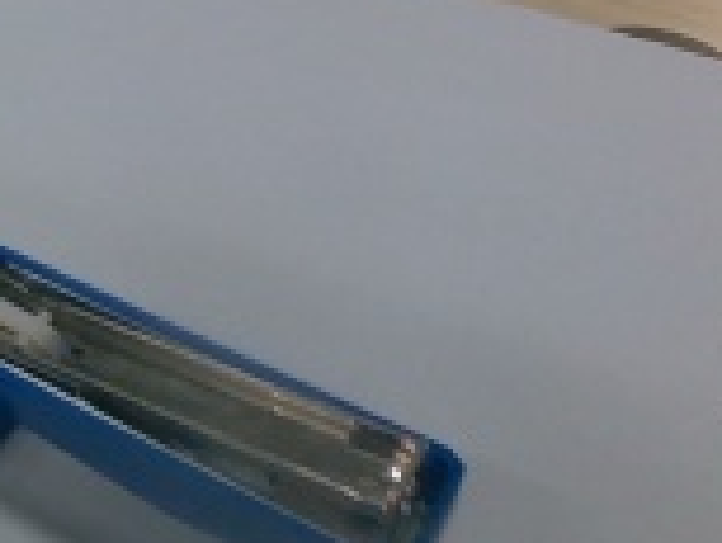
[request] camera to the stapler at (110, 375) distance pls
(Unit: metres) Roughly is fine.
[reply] about 0.17 m
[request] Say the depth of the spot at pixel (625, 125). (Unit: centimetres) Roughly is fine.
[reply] about 29 cm
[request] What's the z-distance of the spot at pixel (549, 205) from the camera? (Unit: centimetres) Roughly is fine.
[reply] about 26 cm
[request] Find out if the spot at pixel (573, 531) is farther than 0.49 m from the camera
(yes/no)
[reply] no
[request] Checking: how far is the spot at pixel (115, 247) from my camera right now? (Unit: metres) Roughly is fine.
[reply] about 0.24 m
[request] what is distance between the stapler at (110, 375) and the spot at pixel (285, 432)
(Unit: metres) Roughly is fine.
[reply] about 0.03 m
